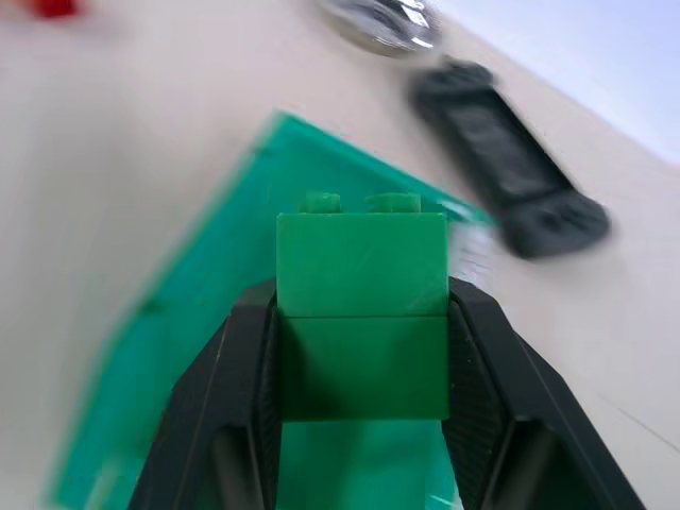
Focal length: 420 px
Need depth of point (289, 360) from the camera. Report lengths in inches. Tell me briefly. Point (289, 360) is at a depth of 3.0in.
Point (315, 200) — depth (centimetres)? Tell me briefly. Point (315, 200) is at a depth of 8.6cm.
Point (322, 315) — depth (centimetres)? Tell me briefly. The range from the camera to point (322, 315) is 7.8cm.
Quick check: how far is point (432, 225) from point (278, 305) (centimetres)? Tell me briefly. The Euclidean distance from point (432, 225) to point (278, 305) measures 3.3cm.
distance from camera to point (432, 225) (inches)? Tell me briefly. Point (432, 225) appears at a camera distance of 3.2in.
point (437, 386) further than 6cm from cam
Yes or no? yes
